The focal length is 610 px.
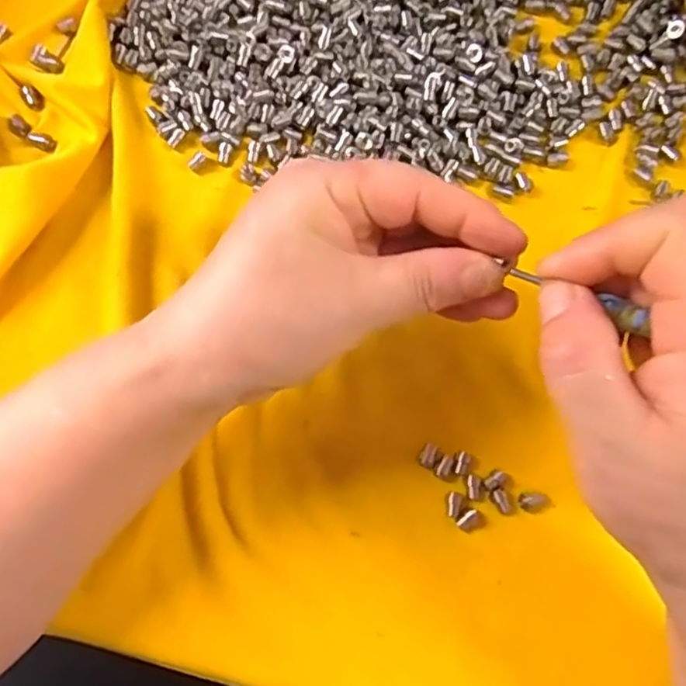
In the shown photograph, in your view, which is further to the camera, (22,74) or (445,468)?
(22,74)

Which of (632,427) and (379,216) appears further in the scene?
(379,216)

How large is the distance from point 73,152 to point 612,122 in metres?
0.26

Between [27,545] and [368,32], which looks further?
[368,32]

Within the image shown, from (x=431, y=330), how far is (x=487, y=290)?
0.253 feet

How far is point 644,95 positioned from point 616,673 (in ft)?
0.87

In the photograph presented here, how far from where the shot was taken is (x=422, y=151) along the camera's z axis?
0.973 ft

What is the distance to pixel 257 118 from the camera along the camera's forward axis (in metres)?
0.30

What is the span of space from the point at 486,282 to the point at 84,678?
405 millimetres

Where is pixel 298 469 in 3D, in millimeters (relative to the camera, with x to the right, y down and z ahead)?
(-19, 55, 266)

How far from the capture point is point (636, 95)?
1.004 feet

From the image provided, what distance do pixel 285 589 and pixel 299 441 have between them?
0.200 ft

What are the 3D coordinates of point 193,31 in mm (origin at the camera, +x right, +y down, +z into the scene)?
(-76, -159, 313)

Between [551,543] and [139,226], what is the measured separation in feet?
0.75

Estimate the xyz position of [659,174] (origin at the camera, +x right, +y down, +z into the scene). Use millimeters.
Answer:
(154, -82, 297)

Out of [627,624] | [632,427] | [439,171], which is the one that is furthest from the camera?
[439,171]

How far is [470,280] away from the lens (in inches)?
7.74

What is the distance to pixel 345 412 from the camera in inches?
10.68

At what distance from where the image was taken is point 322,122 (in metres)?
0.30

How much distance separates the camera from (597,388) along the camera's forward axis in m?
0.16

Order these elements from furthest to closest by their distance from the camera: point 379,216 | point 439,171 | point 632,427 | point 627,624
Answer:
point 439,171
point 627,624
point 379,216
point 632,427

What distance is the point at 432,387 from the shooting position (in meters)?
0.27

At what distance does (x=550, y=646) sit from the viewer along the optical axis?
247mm
